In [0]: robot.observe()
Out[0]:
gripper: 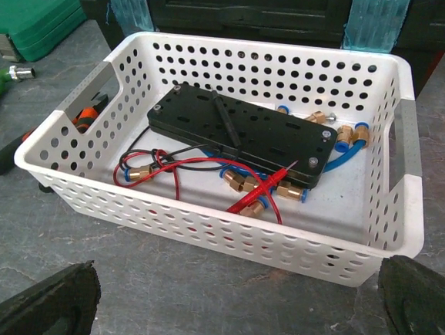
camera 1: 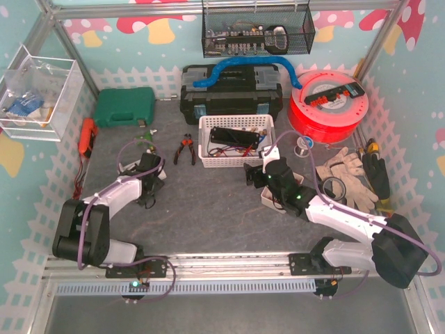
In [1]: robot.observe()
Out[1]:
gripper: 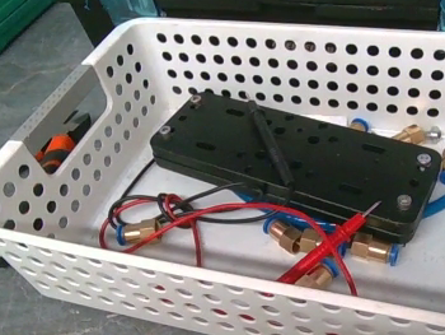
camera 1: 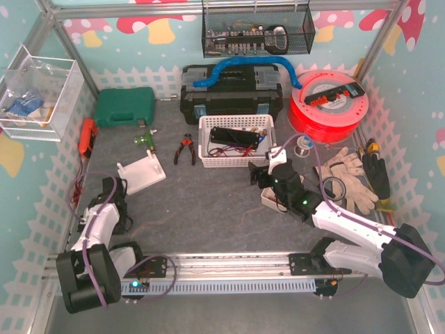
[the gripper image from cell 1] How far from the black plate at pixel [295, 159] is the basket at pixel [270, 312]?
13 cm
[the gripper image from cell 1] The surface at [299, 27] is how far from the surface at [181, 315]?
20 cm
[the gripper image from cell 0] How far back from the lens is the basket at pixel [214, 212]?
19 cm
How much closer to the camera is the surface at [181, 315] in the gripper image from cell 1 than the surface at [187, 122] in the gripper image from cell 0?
5 cm
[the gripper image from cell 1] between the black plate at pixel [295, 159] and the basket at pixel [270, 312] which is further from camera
The black plate
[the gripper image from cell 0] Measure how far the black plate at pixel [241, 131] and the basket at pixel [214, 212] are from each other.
13 cm
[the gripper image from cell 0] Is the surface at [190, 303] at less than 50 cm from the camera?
Yes
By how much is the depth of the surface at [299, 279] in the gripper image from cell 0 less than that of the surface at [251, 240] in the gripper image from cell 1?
8 cm
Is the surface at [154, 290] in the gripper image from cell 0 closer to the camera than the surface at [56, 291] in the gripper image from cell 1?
Yes
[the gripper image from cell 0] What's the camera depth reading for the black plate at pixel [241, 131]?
30 cm
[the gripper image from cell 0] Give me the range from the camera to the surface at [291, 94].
34 cm
